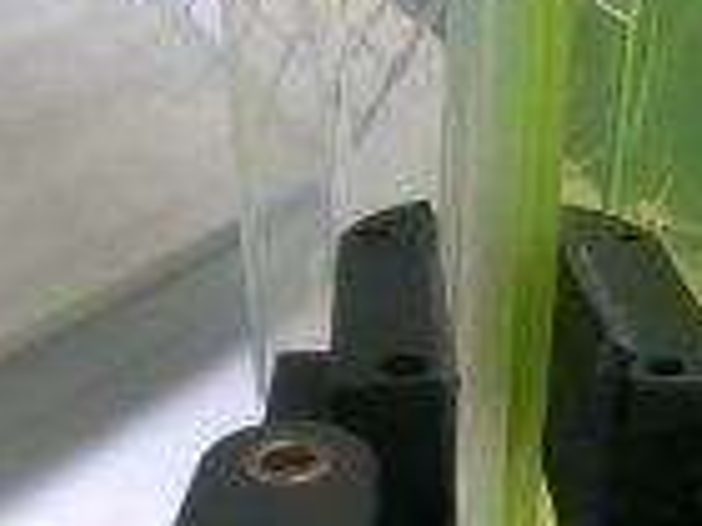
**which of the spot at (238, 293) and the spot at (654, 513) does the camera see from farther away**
The spot at (238, 293)

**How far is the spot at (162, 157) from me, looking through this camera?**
40.5 cm

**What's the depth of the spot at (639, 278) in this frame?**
9.9 cm

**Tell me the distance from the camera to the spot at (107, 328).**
35.9 cm

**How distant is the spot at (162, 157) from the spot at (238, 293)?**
5.8 cm

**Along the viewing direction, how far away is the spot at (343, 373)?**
8.4 cm

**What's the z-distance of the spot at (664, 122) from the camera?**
18.3 cm

